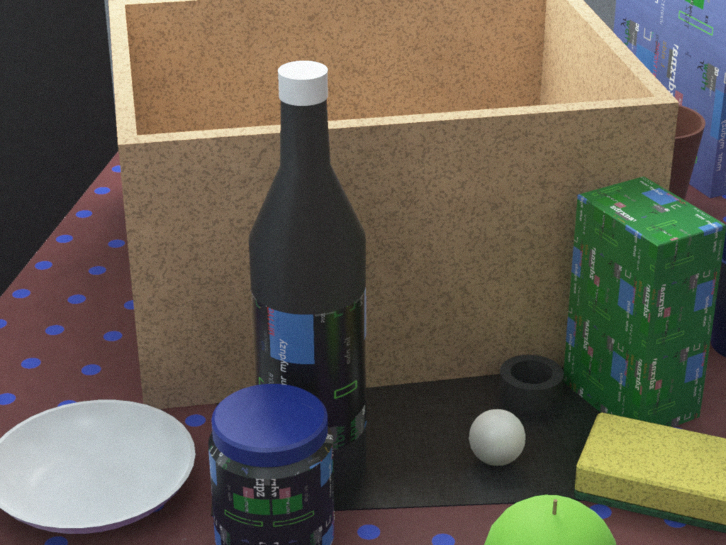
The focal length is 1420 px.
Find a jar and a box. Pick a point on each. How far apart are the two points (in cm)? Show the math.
Jar: pixel (271, 468), depth ~ 87.3 cm
Box: pixel (641, 302), depth ~ 98.8 cm
Offset across the image ~ 26.9 cm
Depth offset = 98.8 - 87.3 = 11.5 cm
Straight-line distance = sqrt(offset across the image**2 + depth offset**2) = sqrt(26.9**2 + 11.5**2) = 29.3 cm
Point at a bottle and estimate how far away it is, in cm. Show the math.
Pixel: (312, 274)
Edges: (250, 279), (365, 278)
Span in pixels = sqrt((365 - 250)**2 + (279 - 278)**2) = 115 px
Physical span ~ 7.4 cm
Distance from the camera = focal length * physical span / span in pixels = 1420 * 7.4 / 115 = 91.4 cm
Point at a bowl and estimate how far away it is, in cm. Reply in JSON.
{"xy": [93, 465], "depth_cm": 101.1}
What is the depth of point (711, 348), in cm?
114.9
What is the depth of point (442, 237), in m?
1.04
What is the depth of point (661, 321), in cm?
99.3
